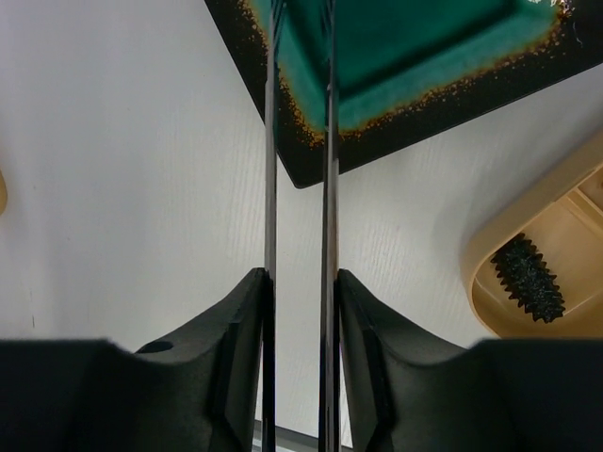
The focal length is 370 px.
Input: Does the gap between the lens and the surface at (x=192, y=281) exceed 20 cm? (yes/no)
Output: yes
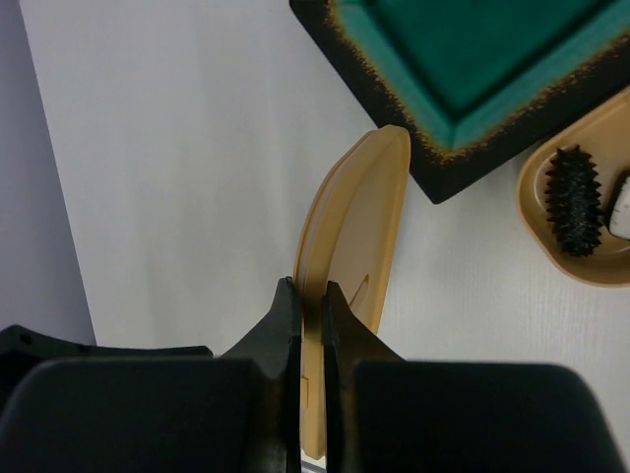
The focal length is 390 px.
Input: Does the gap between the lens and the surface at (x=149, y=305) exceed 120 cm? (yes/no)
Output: no
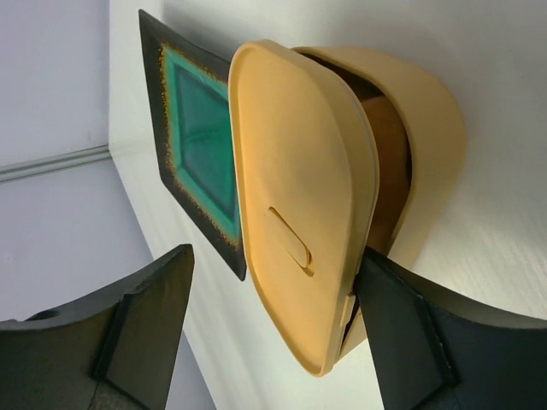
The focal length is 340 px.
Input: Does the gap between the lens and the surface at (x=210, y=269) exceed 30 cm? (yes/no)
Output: yes
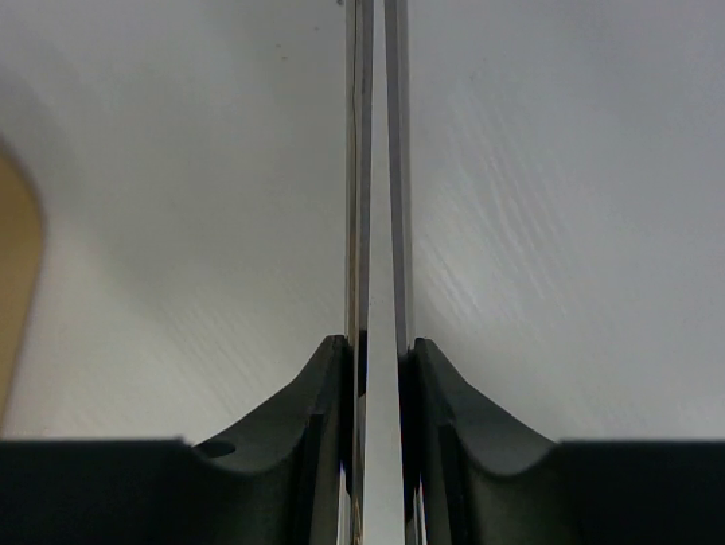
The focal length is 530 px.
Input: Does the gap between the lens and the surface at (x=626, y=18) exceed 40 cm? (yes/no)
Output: no
